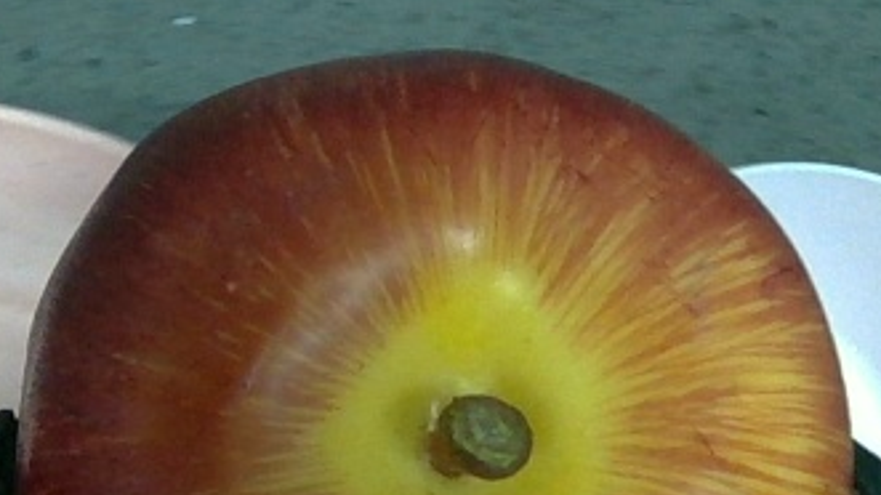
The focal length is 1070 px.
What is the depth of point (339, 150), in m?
0.085
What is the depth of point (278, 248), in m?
0.082
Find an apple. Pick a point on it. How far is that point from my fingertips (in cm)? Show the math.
Where the fingertips would meet: pixel (409, 456), depth ≈ 10.2 cm
Apple: pixel (437, 453), depth ≈ 7.7 cm
Forward = object depth - fingertip depth = 7.7 - 10.2 = -2.5 cm
Right of the fingertips ≈ 0.0 cm
Down from the fingertips ≈ -0.5 cm
Total distance = √(forward² + right² + down²) = √((-2.5)² + 0.0² + (-0.5)²) = 2.5 cm
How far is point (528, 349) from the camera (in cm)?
8.1
